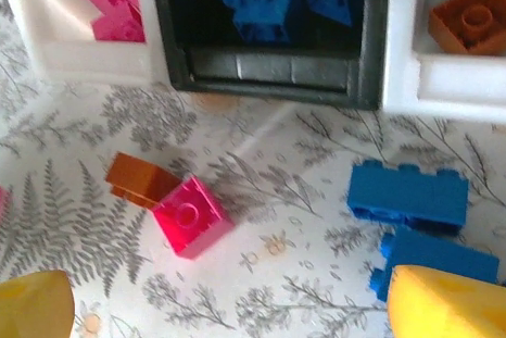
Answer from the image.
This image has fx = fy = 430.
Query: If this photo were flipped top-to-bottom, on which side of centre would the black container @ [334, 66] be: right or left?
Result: right
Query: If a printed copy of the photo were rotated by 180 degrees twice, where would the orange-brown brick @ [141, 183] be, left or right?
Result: left
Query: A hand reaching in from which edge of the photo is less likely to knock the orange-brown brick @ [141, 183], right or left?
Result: right
